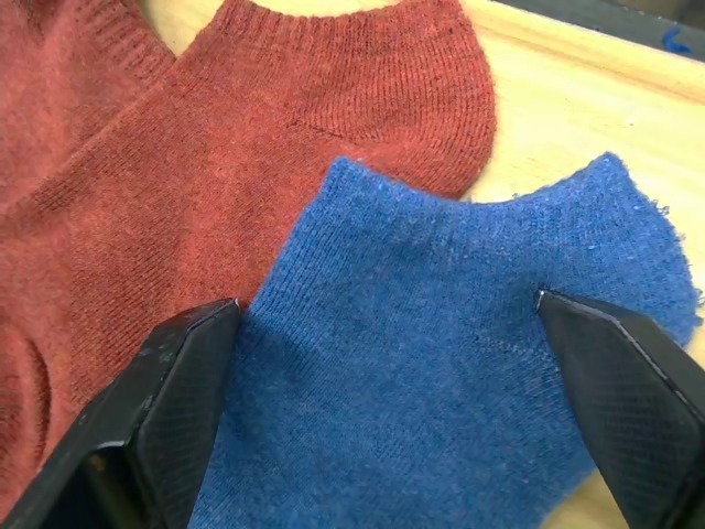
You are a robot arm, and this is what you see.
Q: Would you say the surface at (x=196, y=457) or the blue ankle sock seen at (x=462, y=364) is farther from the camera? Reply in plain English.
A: Looking at the surface at (x=196, y=457) and the blue ankle sock seen at (x=462, y=364), the one further back is the blue ankle sock seen at (x=462, y=364).
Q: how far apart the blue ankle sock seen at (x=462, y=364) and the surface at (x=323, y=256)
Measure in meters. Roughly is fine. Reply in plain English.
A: The distance from the blue ankle sock seen at (x=462, y=364) to the surface at (x=323, y=256) is 0.04 m.
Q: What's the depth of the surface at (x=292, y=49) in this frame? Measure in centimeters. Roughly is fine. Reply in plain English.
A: The camera is separated from the surface at (x=292, y=49) by 12 cm.
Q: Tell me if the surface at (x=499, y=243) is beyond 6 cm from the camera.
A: Yes.
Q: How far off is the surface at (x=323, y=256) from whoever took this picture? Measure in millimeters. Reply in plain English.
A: The surface at (x=323, y=256) lies at roughly 98 mm from the camera.
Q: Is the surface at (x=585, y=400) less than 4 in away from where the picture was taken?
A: Yes.
